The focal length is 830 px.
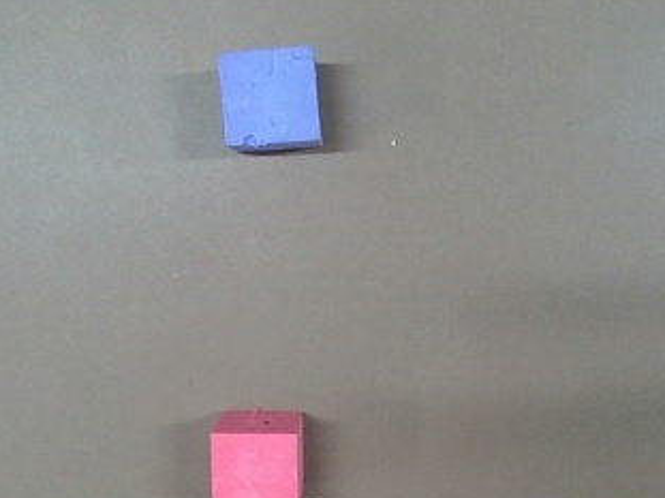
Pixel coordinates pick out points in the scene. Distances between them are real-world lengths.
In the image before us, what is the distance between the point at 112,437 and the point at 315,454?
0.155 meters

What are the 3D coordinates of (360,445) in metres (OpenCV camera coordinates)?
(0.021, 0.149, 0.614)

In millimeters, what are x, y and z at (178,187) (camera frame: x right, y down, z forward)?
(-111, -43, 605)

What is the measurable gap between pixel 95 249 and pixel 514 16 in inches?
13.38

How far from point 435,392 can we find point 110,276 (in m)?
0.254

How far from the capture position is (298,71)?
541mm

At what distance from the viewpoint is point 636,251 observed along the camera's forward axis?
603mm

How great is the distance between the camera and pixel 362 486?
2.018 feet

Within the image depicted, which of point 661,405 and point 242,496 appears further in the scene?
point 661,405

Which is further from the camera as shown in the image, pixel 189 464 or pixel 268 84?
pixel 189 464

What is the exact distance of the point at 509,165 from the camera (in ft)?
1.972

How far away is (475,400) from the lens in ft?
2.003

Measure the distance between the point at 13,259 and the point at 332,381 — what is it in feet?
0.823

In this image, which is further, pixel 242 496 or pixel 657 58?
pixel 657 58

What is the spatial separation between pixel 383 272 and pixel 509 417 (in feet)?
0.475

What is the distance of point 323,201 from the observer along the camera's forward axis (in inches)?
23.80

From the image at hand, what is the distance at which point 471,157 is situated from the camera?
60.1 centimetres

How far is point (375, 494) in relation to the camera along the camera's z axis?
615mm

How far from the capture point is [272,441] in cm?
55.6

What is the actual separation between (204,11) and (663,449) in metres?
0.463

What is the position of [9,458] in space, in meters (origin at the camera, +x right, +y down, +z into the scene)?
(-0.247, 0.160, 0.618)
